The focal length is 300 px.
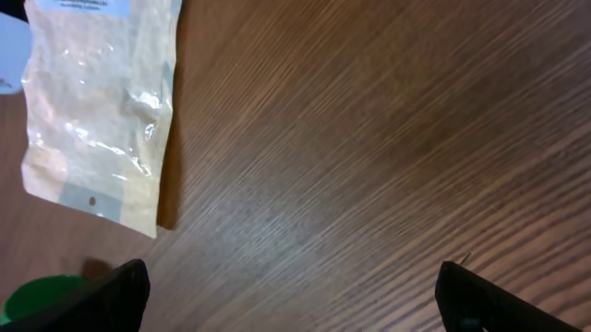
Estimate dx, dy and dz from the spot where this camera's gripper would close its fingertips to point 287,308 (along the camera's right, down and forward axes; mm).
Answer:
(-3, 61, 105)

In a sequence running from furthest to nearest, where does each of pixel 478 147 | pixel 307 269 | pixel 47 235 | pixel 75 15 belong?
pixel 47 235
pixel 75 15
pixel 307 269
pixel 478 147

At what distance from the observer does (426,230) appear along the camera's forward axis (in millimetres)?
159

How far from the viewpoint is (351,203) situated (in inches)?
6.90

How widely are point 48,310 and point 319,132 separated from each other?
0.474ft

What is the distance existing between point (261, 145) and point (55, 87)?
0.209 metres

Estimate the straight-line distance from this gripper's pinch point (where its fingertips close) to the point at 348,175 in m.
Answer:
0.091

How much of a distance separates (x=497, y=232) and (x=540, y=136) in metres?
0.049

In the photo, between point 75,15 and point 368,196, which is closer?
point 368,196

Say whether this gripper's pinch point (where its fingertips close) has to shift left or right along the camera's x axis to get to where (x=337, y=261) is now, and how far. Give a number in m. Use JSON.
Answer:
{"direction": "right", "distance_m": 0.027}

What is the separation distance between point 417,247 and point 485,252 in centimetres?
3.1

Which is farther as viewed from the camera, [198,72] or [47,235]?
[47,235]

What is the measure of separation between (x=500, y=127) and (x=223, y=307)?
0.213m

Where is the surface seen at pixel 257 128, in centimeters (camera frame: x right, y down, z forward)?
(-2.3, -2.4, 19.9)

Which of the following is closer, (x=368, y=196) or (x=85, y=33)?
(x=368, y=196)

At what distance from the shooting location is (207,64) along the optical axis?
211 mm

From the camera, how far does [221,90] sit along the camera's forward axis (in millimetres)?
208

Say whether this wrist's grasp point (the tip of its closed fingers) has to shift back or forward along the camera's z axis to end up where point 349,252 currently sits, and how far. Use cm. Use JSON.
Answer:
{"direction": "forward", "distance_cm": 8.3}

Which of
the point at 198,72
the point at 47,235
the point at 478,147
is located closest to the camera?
the point at 478,147

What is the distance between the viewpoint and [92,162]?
0.262m

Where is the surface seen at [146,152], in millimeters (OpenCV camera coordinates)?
(-118, -10, 241)

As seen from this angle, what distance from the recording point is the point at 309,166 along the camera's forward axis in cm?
18.5

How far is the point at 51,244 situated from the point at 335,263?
324 mm

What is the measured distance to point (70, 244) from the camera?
1.009 feet

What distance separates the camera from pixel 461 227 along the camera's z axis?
151mm

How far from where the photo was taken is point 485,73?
141 millimetres

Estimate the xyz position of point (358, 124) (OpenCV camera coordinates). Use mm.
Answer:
(37, -23, 169)
